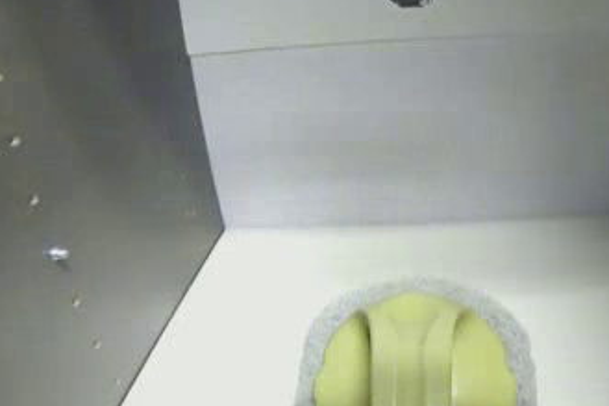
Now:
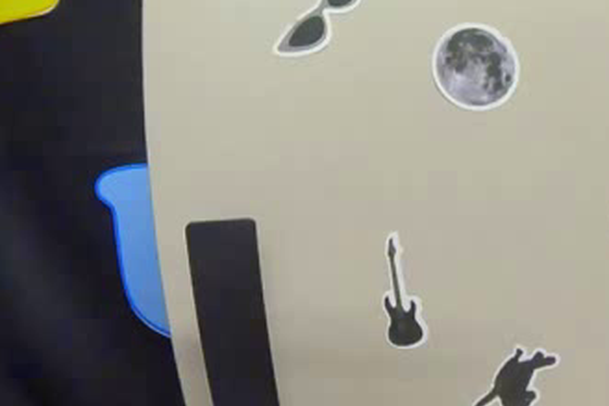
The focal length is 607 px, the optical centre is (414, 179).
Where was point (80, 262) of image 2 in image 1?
out of view
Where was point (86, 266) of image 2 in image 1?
out of view
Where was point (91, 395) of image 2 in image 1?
out of view
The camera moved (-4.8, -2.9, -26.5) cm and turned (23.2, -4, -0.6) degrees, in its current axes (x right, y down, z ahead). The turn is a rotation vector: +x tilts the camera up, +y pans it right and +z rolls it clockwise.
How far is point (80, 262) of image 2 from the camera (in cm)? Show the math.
Match in image 1: out of view, so can't triangulate
Depth by eye ≈ 80.5 cm
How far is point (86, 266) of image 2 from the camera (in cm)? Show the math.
Match in image 1: out of view, so can't triangulate
Depth by eye ≈ 80.6 cm
